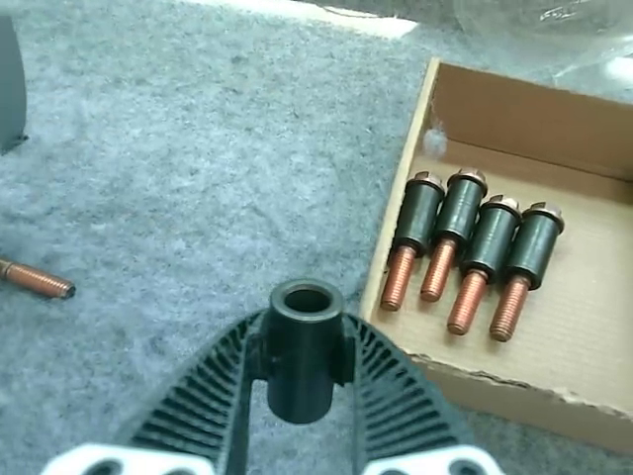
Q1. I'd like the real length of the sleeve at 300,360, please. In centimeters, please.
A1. Approx. 3.9 centimeters.

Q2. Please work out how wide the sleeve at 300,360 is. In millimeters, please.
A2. Approx. 21 millimeters.

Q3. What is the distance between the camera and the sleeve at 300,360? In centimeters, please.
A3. Approx. 11.0 centimeters.

